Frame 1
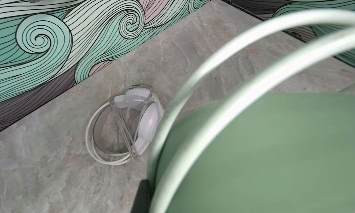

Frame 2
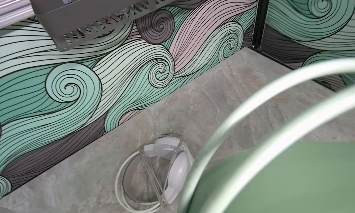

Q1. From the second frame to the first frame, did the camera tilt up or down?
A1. down

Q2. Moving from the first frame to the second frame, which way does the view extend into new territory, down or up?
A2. up

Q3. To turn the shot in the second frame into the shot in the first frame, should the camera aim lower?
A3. yes

